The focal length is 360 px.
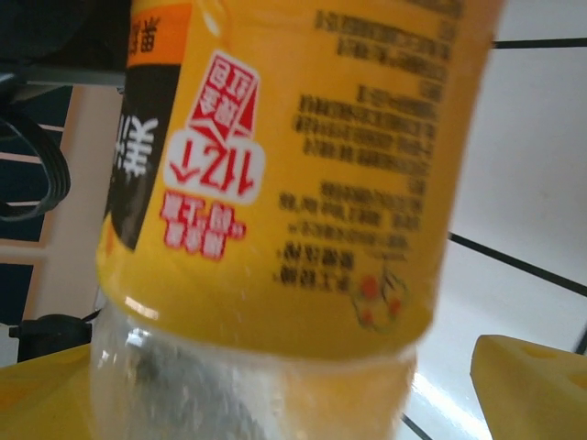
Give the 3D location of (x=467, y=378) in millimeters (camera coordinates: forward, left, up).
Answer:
(174, -84, -75)

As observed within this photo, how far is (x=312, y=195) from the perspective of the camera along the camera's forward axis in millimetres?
46

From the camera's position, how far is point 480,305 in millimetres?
174

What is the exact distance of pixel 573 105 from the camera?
0.156m

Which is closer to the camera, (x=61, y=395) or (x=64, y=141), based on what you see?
(x=61, y=395)

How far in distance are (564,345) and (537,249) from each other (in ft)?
0.132

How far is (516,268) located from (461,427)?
0.081 metres

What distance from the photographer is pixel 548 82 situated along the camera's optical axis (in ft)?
0.541

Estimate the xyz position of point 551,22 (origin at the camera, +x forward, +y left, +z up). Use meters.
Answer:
(0.167, -0.120, 0.094)

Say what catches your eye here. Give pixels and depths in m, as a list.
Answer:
- yellow-labelled bottle (293, 174): 0.046 m

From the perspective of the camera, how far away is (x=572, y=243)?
0.150 meters

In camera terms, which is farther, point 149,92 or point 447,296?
point 447,296

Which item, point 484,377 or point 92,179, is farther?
point 92,179

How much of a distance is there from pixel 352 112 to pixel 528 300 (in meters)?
0.157

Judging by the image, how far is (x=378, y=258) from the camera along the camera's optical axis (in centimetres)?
4.9

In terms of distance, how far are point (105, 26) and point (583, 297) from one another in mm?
186

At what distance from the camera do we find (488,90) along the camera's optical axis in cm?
18.5

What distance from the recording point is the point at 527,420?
7.2 centimetres
